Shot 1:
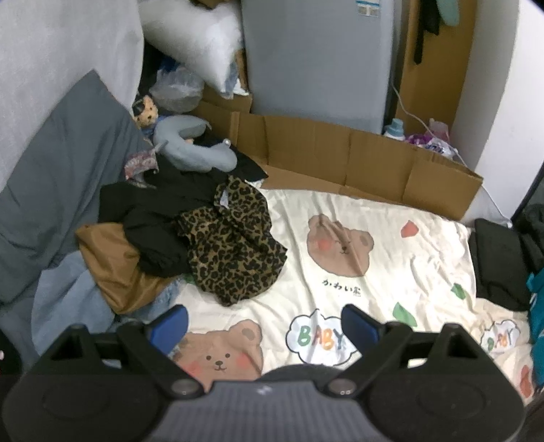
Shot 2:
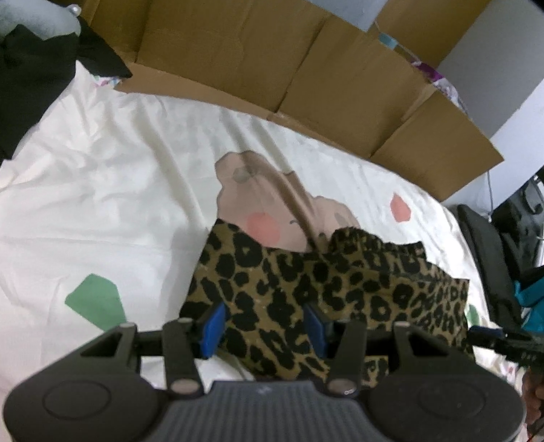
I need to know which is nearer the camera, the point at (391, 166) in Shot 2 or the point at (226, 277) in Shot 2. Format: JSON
{"result": "point at (226, 277) in Shot 2"}
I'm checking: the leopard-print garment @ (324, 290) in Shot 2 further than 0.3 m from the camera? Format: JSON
{"result": false}
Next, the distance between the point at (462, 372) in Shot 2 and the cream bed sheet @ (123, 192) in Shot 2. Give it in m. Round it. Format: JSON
{"result_m": 0.26}
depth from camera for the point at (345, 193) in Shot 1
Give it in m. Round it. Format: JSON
{"result_m": 0.88}
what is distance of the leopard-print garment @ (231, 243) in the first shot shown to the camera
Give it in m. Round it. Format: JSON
{"result_m": 0.63}
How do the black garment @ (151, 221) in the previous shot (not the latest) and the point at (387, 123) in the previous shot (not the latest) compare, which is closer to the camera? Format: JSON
{"result": "black garment @ (151, 221) in the previous shot (not the latest)"}
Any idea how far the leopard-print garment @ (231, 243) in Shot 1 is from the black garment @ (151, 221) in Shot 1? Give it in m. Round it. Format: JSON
{"result_m": 0.19}
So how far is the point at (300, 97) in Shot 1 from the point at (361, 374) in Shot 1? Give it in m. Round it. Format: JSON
{"result_m": 0.88}
